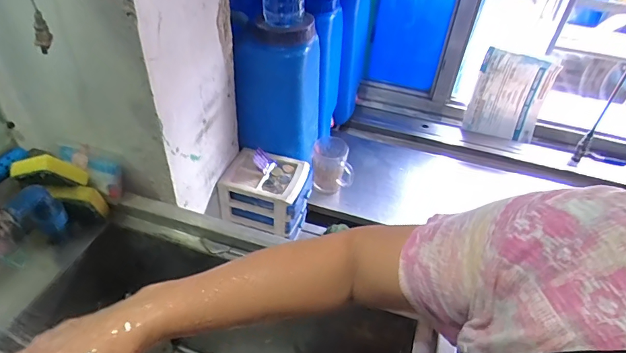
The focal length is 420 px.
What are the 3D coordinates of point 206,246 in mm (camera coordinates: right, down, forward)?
(-169, 110, 663)

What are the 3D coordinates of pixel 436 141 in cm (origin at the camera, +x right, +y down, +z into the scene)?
(40.1, -11.2, 136.1)

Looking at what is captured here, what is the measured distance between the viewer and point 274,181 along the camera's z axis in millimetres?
889

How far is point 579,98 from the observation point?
6.464ft

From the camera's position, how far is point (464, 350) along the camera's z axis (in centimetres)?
31.7

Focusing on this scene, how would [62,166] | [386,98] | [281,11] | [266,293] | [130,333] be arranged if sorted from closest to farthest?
[130,333]
[266,293]
[62,166]
[281,11]
[386,98]

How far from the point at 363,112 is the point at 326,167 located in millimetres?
452

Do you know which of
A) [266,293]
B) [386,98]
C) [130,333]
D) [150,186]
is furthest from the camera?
[386,98]

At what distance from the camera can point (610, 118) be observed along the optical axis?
2080 millimetres

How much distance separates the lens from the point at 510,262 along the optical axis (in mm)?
268

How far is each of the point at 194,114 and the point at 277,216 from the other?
0.923 feet

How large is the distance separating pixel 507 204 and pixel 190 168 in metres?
0.57

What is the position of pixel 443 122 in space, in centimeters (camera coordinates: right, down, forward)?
(44.5, -18.5, 143.3)

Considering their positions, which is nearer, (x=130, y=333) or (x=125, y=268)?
(x=130, y=333)

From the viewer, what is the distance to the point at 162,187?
0.71 m

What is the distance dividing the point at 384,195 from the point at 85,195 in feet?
2.33

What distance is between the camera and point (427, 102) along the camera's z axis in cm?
144.1

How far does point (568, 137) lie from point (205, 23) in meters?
1.29

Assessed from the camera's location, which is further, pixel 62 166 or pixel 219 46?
pixel 219 46

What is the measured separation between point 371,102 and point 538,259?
1.24 m

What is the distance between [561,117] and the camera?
6.240ft

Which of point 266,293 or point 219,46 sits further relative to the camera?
point 219,46

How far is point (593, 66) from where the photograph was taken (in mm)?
2164
